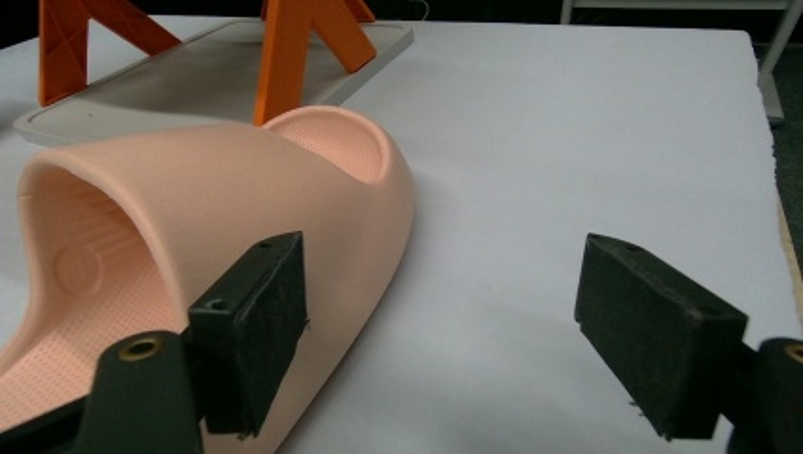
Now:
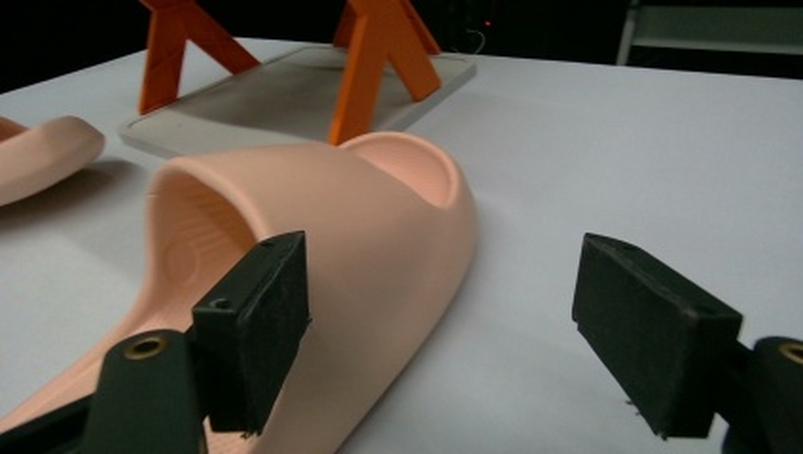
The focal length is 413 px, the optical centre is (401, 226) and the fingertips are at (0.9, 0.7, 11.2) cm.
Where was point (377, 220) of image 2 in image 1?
[295, 203]
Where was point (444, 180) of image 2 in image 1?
[375, 154]
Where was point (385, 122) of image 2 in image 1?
[318, 96]
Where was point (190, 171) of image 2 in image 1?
[61, 164]
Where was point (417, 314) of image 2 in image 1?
[353, 298]
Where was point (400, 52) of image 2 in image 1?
[327, 21]
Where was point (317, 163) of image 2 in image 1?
[224, 146]
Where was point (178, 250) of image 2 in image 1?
[73, 257]
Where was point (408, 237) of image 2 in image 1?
[333, 218]
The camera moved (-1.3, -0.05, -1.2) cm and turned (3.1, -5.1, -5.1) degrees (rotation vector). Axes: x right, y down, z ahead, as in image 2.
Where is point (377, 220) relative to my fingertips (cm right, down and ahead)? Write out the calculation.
Same point in image 1: (295, 203)
Lens distortion: small
With the camera's turn undone = (295, 203) rotated by (-3.1, 5.1, 5.1) degrees = (335, 218)
Disparity in x = 335 − 377 = -42 px
Pixels from centre = 335 − 401 = -66 px
Depth = (focal length × move right − pixels from centre × move ahead) / disparity = (413 × (-1.3) − (-66) × (-1.2)) / (-42) = (-536.9 − 79.2) / (-42) = -616.1 / (-42) = 14.7 cm
Right of the camera = (x − centre x) × depth / focal length = (377 − 401) × 14.7 / 413 = -0.9 cm
Down from the camera = (y − centre y) × depth / focal length = (220 − 226) × 14.7 / 413 = -0.2 cm
Offset = (right, down, depth) − fingertips = (-0.9, -0.2, 14.7) − (0.9, 0.7, 11.2) = (-1.8, -0.9, 3.5) cm
Between the fingers? no
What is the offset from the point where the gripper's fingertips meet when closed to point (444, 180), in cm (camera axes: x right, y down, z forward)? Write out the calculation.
Same point in image 1: (375, 154)
Lens distortion: small
With the camera's turn undone = (375, 154) rotated by (-3.1, 5.1, 5.1) degrees = (417, 177)
Disparity in x = 417 − 444 = -27 px
Pixels from centre = 417 − 401 = 16 px
Depth = (focal length × move right − pixels from centre × move ahead) / disparity = (413 × (-1.3) − 16 × (-1.2)) / (-27) = (-536.9 − (-19.2)) / (-27) = -517.7 / (-27) = 19.2 cm
Right of the camera = (x − centre x) × depth / focal length = (444 − 401) × 19.2 / 413 = 2.0 cm
Down from the camera = (y − centre y) × depth / focal length = (180 − 226) × 19.2 / 413 = -2.1 cm
Offset = (right, down, depth) − fingertips = (2.0, -2.1, 19.2) − (0.9, 0.7, 11.2) = (1.1, -2.8, 8.0) cm
Between the fingers? no
